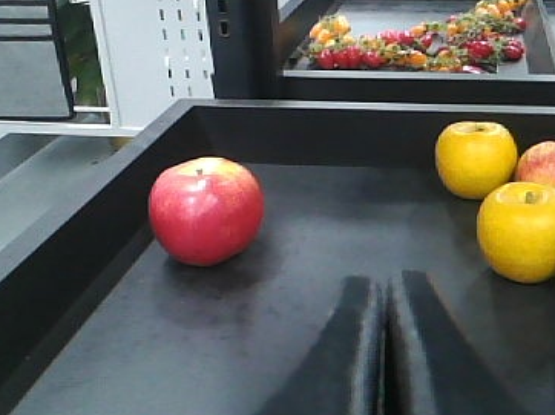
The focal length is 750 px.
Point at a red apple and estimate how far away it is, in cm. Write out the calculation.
Location: (206, 199)
Edge pixels: (149, 211), (262, 211)
Size in pixels = 262 - 149 = 113 px
Physical size: about 9.4 cm
Distance from the camera = focal length * physical size / size in pixels = 750 * 9.4 / 113 = 62.4 cm
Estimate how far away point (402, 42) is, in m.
1.232
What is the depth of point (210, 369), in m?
0.536
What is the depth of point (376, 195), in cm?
79.4
